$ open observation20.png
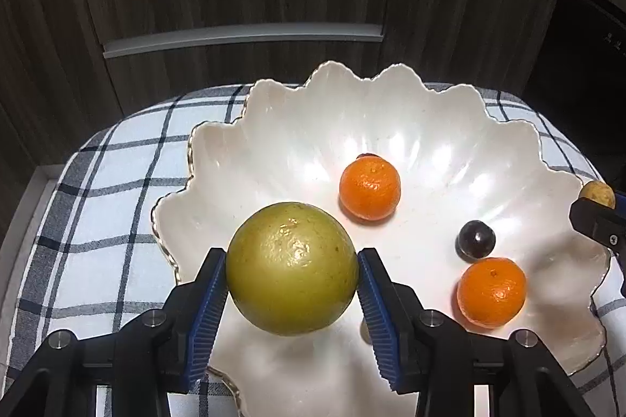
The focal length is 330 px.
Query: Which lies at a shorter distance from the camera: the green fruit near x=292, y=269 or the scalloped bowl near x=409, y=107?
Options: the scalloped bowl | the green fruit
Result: the green fruit
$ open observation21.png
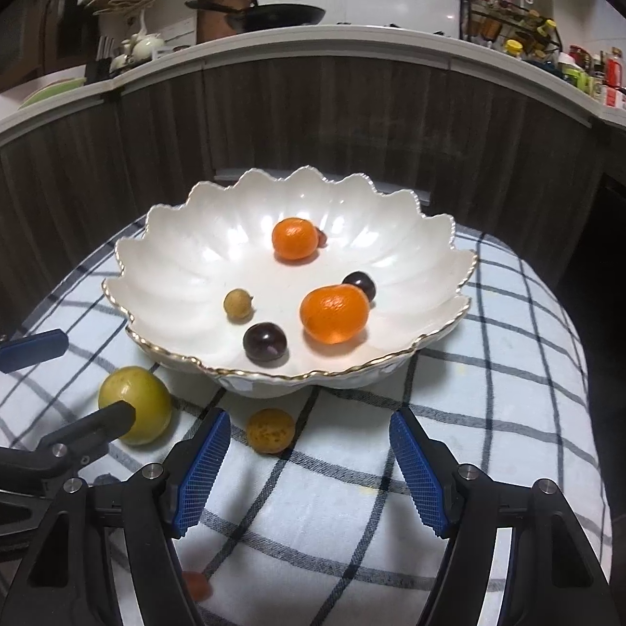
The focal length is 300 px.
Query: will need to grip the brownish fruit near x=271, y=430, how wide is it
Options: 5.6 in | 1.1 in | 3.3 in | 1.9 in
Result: 1.1 in
